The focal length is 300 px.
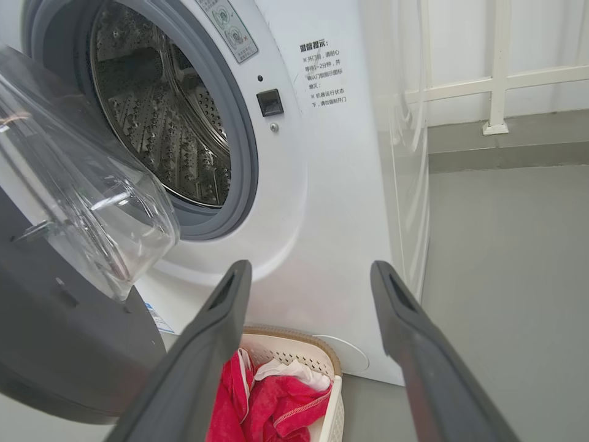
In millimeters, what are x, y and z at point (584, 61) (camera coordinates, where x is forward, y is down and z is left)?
(823, -470, -853)

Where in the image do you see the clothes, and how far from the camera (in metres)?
(272, 405), 0.425 metres

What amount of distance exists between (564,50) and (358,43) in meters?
1.042

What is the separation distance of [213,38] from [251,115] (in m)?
0.075

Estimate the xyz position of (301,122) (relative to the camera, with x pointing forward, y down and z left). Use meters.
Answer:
(0.270, -0.088, -0.007)

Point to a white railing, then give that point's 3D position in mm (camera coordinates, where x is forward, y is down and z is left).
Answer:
[495,80], at (883, -427, -612)

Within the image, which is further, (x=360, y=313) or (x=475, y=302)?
(x=475, y=302)

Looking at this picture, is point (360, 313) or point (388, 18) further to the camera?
point (360, 313)

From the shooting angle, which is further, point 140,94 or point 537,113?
point 537,113

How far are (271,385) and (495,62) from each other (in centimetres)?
104.0

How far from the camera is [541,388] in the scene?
43.2cm

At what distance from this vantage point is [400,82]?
33.7 centimetres

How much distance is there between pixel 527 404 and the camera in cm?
42.1

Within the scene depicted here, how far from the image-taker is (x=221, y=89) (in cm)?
29.7

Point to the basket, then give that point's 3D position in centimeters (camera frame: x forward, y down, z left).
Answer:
(302, 340), at (45.4, 18.1, -1.2)

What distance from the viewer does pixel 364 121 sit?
0.247 m

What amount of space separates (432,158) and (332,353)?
0.804m

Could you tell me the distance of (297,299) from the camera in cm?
42.8

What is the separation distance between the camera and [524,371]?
45.8 cm

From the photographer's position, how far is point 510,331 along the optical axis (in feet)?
1.702
